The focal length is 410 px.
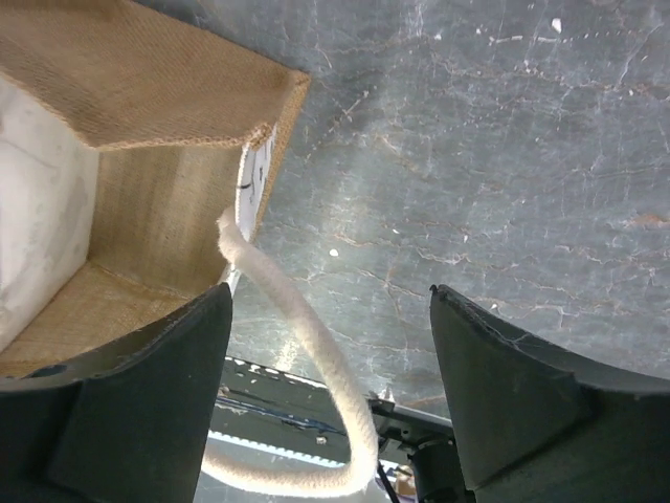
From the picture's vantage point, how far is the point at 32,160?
0.679 ft

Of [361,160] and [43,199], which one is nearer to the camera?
[43,199]

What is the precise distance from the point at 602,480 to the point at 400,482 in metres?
0.487

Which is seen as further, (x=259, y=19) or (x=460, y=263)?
(x=460, y=263)

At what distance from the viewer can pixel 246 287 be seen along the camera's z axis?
0.369 meters

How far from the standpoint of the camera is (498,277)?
1.182 feet

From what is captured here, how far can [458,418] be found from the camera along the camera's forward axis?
11.9cm

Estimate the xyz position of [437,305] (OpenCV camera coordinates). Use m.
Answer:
(0.036, 0.018, 0.142)

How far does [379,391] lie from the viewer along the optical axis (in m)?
0.431

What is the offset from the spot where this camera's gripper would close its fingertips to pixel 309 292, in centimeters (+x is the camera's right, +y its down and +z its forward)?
(-2.1, 1.9, 22.1)

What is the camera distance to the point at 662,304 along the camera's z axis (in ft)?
1.223

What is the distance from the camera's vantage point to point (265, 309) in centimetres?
38.0

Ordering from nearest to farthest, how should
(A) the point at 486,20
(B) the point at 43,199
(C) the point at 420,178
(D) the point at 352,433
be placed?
(D) the point at 352,433 → (B) the point at 43,199 → (A) the point at 486,20 → (C) the point at 420,178

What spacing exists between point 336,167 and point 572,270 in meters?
0.226

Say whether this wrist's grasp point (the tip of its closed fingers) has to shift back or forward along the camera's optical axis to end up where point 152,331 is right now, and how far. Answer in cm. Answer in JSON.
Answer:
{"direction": "back", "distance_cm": 5.0}

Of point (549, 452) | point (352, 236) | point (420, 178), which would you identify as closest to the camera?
point (549, 452)

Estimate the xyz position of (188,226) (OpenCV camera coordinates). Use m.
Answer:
(-0.120, -0.021, 0.336)

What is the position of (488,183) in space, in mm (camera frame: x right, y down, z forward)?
(120, -54, 318)

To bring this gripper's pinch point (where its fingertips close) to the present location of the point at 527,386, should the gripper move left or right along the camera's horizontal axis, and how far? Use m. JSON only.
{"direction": "right", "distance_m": 0.038}

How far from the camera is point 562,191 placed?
0.320 metres

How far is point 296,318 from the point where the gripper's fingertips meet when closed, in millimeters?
19

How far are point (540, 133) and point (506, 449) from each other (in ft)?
0.900

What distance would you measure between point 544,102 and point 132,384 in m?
0.312

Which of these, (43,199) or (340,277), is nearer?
(43,199)

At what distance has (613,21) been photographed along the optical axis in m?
0.263

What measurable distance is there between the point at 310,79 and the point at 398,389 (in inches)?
12.35

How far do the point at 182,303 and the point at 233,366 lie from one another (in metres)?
0.096
